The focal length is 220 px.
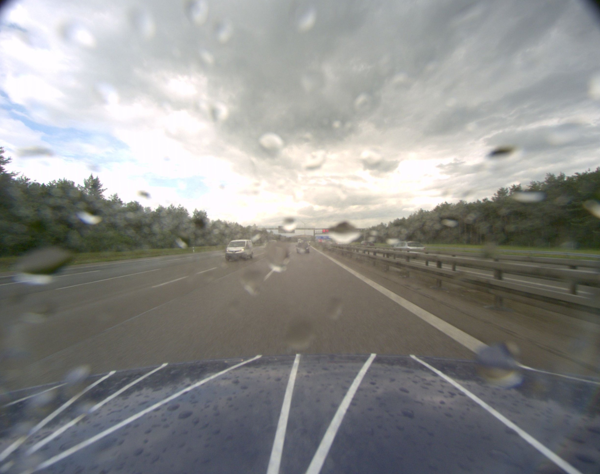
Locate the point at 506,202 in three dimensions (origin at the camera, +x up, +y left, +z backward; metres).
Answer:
(8.18, -49.04, -53.24)

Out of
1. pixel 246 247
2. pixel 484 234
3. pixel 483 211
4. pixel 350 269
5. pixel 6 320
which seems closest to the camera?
pixel 6 320

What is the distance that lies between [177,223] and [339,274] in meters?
56.5

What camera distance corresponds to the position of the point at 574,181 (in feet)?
153

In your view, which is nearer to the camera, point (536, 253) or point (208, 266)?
point (208, 266)

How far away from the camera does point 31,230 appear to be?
2245 centimetres

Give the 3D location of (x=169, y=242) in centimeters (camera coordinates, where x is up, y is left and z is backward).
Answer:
(-136, 3042, -5142)

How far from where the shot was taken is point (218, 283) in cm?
917

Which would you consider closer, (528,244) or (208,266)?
(208,266)

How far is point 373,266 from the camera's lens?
12520 mm

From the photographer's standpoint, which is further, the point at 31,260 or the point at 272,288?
the point at 31,260

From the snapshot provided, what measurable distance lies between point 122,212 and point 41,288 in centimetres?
4289

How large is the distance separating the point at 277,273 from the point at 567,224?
63758mm

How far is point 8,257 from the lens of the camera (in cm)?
2163

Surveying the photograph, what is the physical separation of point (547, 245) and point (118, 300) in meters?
66.9

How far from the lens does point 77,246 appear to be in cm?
2849

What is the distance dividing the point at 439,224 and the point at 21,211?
94.2 meters

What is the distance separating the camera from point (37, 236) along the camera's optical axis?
23.3 meters

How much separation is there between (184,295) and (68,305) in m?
3.08

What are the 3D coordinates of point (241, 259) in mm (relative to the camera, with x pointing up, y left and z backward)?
(-1903, 4832, -18334)

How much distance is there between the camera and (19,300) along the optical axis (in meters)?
7.03

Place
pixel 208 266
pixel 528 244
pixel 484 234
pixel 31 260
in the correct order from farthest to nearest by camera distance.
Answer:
1. pixel 484 234
2. pixel 528 244
3. pixel 31 260
4. pixel 208 266

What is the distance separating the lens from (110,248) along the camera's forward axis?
3217cm
